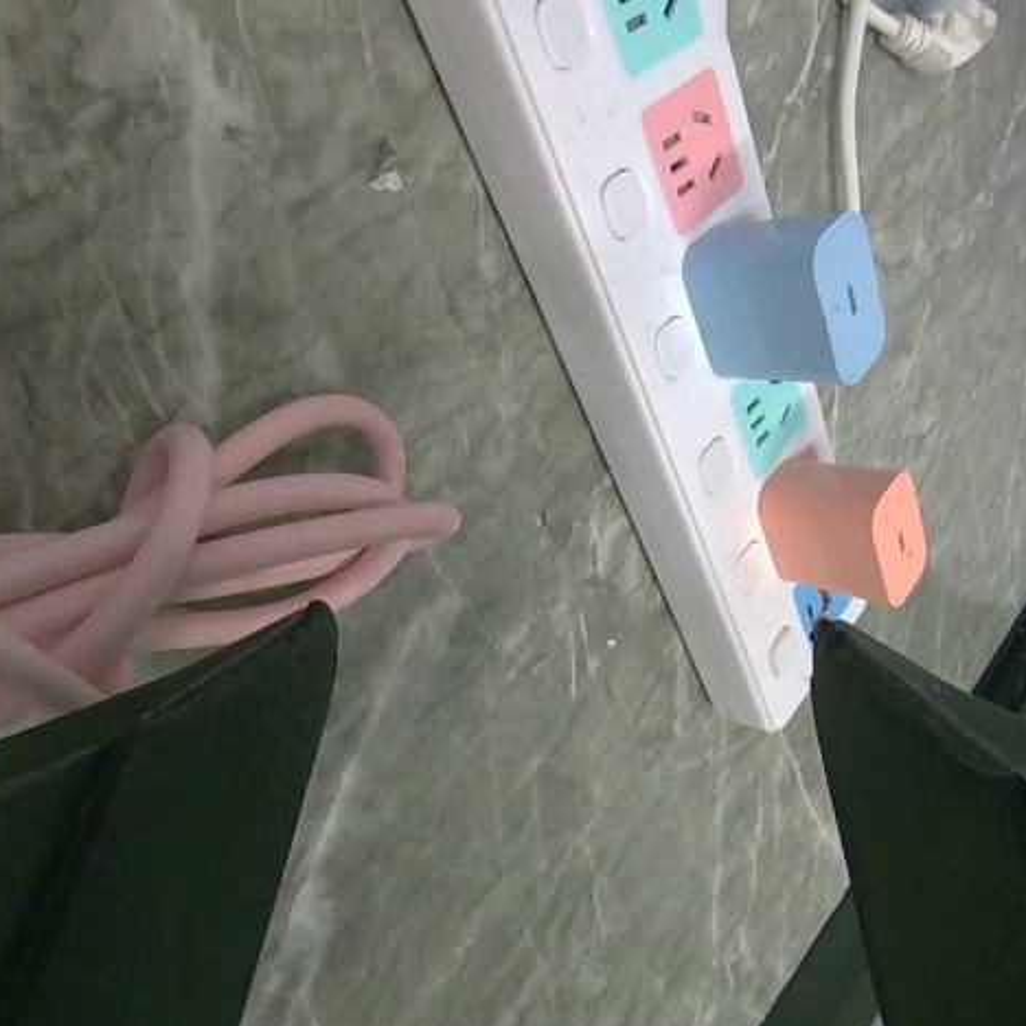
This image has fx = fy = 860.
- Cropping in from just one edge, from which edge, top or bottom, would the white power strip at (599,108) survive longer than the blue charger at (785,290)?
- Bottom.
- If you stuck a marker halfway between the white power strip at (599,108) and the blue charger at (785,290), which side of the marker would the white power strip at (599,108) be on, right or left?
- Left.
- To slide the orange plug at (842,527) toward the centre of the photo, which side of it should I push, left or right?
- Right.
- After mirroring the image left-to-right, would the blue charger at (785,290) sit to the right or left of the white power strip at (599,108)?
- Left.
